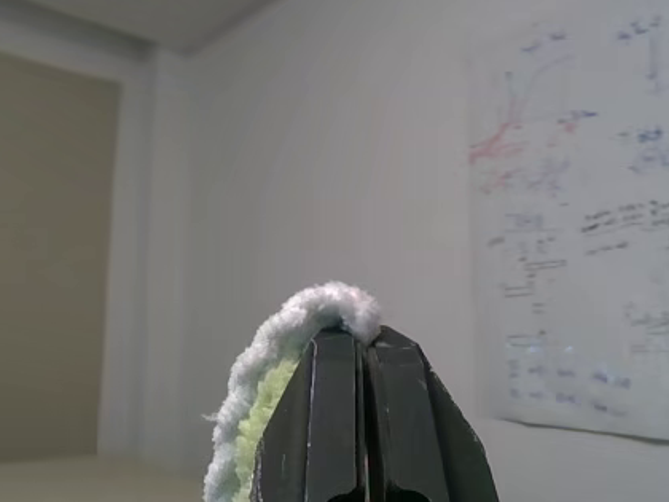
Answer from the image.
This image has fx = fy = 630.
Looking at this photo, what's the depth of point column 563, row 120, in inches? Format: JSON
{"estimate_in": 59.0}
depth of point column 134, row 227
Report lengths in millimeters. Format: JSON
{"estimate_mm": 2696}
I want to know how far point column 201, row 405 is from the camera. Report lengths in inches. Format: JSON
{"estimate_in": 95.8}
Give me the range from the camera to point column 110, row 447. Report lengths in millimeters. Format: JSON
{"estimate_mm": 2495}
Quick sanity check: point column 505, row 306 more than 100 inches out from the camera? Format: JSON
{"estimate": false}
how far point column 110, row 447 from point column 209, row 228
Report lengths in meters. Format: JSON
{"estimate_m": 0.989}
